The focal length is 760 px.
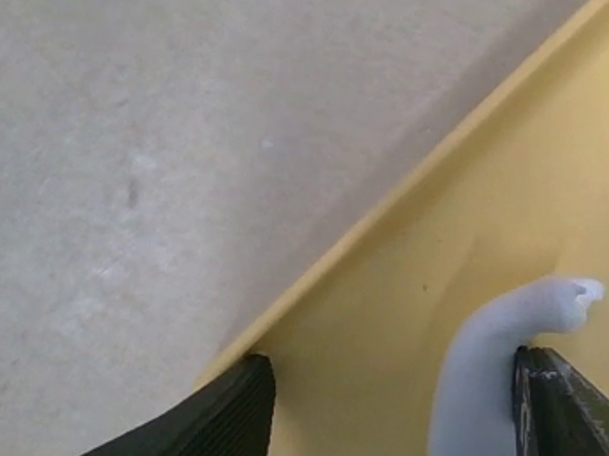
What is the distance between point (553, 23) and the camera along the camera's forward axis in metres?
0.137

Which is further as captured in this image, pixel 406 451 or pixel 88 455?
pixel 406 451

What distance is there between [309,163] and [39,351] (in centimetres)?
6.9

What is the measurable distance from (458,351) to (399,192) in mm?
34

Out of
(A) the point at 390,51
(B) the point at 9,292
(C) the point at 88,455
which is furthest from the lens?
(B) the point at 9,292

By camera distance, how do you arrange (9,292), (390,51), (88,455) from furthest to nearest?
(9,292) → (390,51) → (88,455)

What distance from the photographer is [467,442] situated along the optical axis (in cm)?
15.1

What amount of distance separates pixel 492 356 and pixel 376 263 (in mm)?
30

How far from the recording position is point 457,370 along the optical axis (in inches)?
5.89

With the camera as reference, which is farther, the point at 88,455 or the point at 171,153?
the point at 171,153

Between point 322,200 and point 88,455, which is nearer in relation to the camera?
point 88,455

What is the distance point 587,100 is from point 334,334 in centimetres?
6.8

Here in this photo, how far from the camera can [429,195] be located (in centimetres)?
14.6

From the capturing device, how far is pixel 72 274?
0.164 metres

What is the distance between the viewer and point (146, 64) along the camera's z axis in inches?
6.05

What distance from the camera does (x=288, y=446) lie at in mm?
161

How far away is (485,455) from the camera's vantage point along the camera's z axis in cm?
15.1

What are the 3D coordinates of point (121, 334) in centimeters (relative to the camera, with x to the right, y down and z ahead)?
(-3.6, 2.2, 16.4)

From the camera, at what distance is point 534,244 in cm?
14.4

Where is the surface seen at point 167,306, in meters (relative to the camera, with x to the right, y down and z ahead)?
(-0.027, 0.016, 0.161)

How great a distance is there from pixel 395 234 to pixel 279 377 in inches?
1.52

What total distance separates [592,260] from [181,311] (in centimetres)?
8.4

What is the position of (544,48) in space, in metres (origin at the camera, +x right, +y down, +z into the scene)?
(0.046, -0.034, 0.138)
